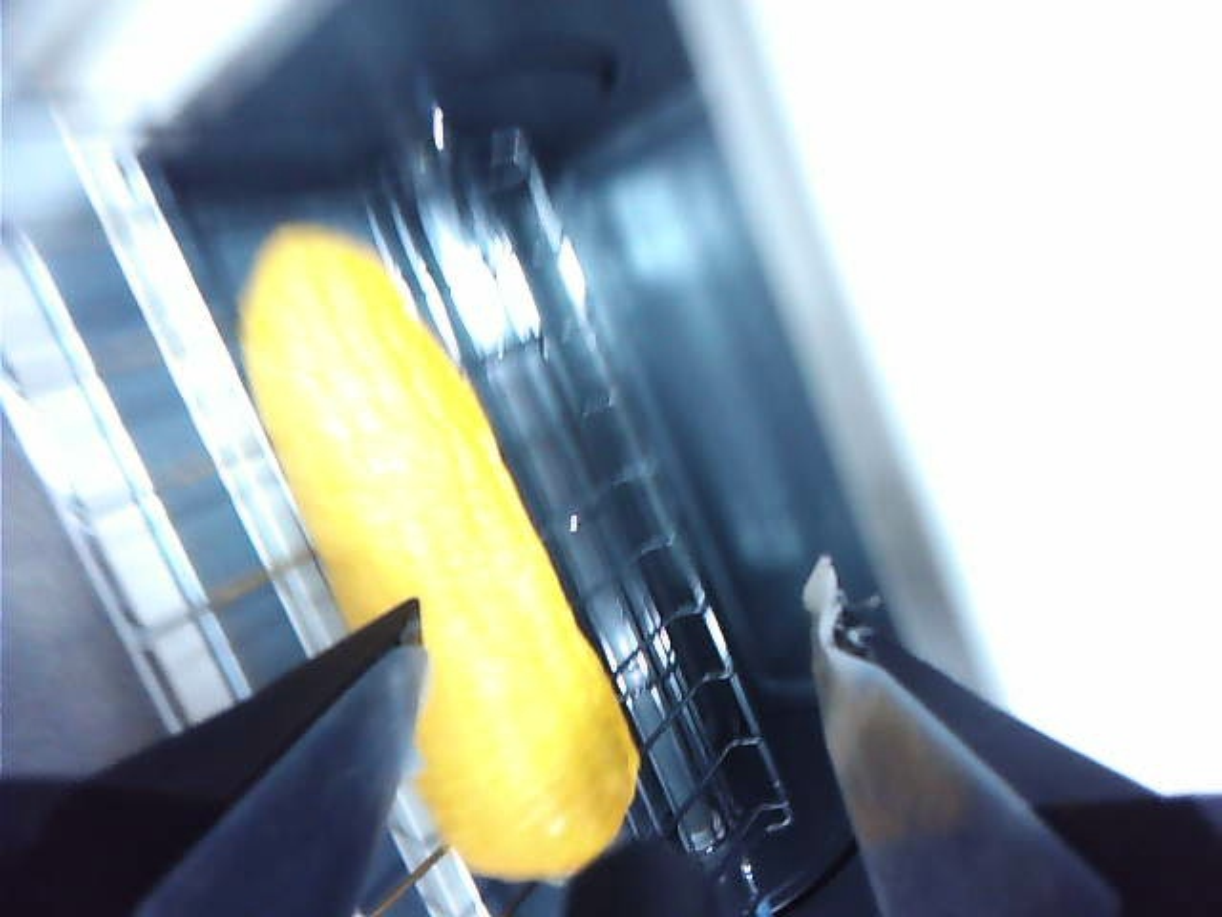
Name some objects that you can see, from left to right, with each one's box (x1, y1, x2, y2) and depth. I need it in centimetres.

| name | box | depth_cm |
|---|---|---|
| toaster oven | [0, 0, 991, 917] | 32.2 |
| metal wire rack | [4, 134, 790, 917] | 29.4 |
| yellow corn cob | [241, 225, 638, 879] | 17.8 |

